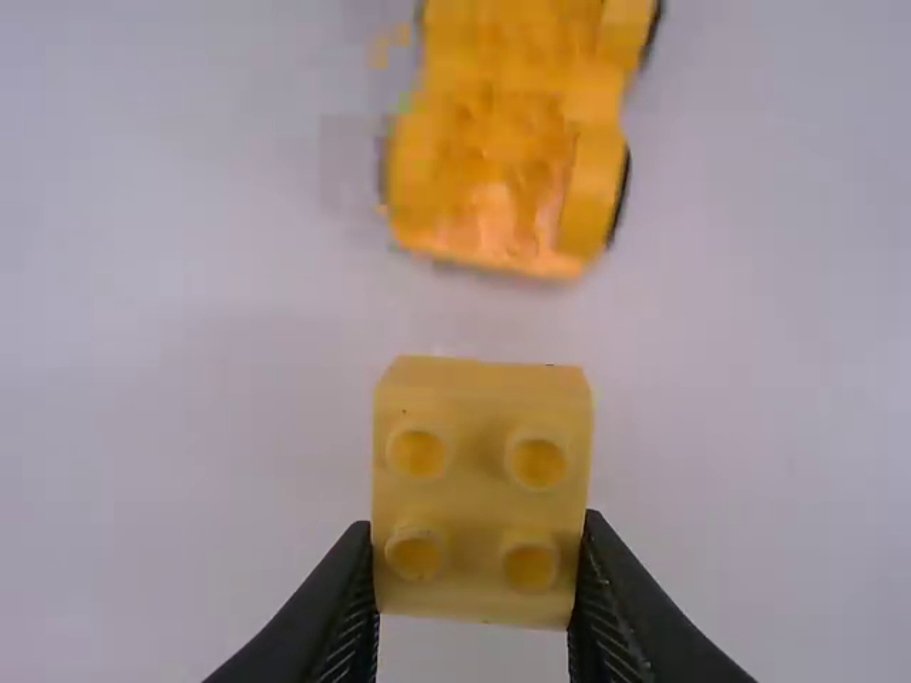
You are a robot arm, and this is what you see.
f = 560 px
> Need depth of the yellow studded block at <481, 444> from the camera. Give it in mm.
81 mm
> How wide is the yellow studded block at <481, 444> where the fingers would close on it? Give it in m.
0.031 m
